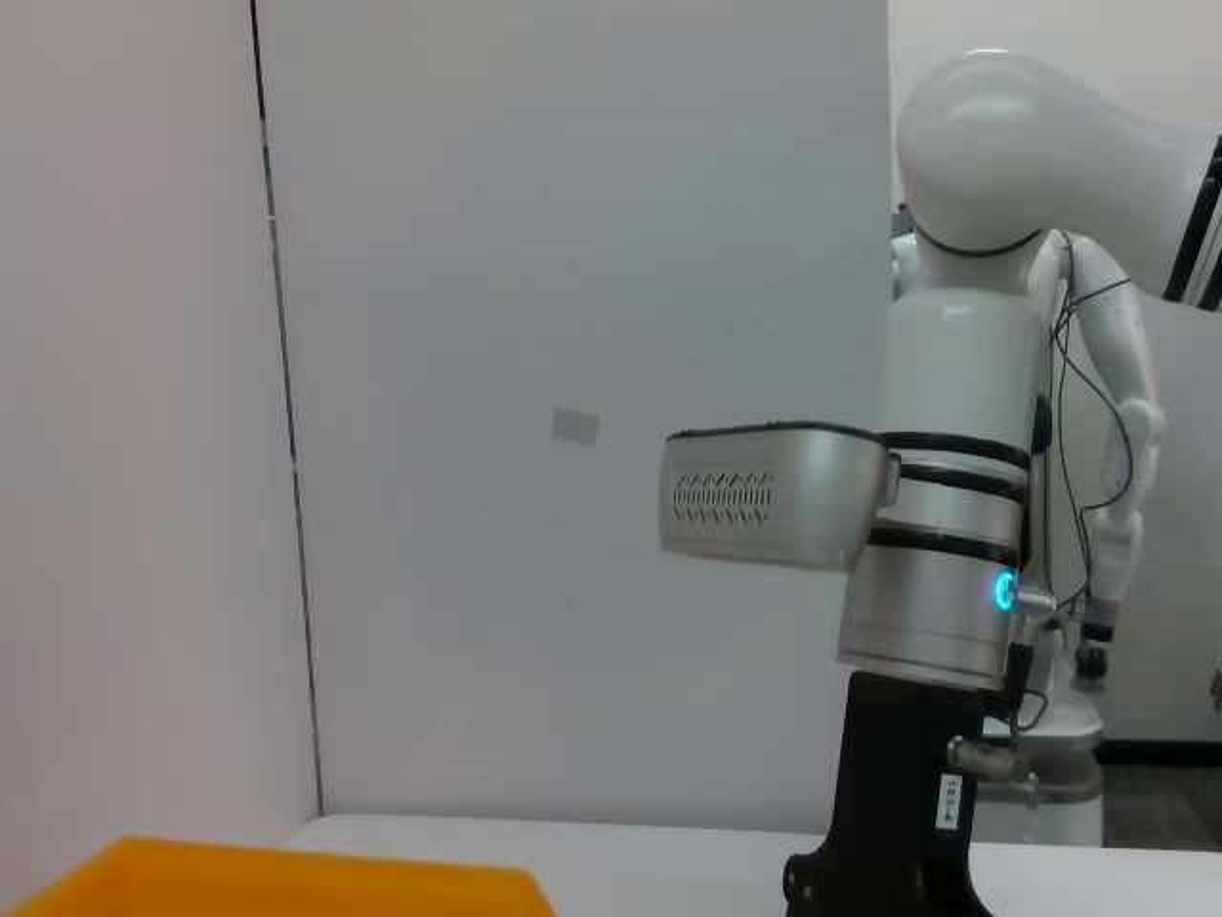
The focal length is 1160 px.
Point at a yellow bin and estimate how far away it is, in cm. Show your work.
Position in the image: (138, 877)
Edges: (63, 877), (531, 877)
Span in the image = 531 - 63 = 468 px
Real span ≈ 18.6 cm
Distance from the camera = focal length · real span / span in the image = 1160 · 18.6 / 468 = 46.1 cm
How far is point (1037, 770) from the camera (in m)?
2.257
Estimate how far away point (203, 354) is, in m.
0.694
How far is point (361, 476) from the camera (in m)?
0.783
